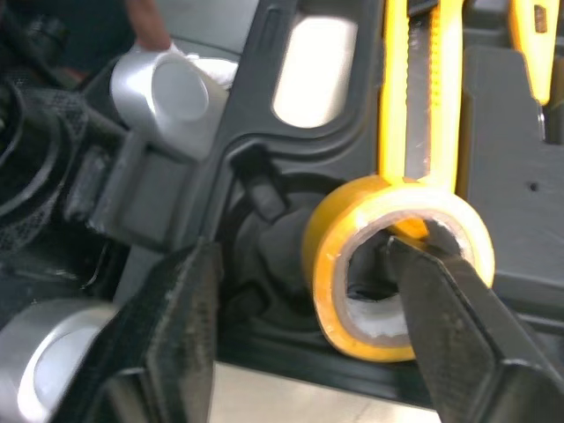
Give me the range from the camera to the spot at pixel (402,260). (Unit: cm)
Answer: 9.6 centimetres from the camera.
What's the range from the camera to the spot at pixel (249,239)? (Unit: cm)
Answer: Its depth is about 11.5 centimetres.
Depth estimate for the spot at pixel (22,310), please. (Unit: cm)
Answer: Depth: 22.2 centimetres.
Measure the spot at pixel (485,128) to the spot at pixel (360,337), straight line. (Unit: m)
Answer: That's roughly 0.083 metres.
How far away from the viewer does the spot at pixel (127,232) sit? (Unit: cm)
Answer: I'd estimate 9.0 centimetres.
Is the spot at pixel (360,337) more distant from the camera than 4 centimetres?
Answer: Yep
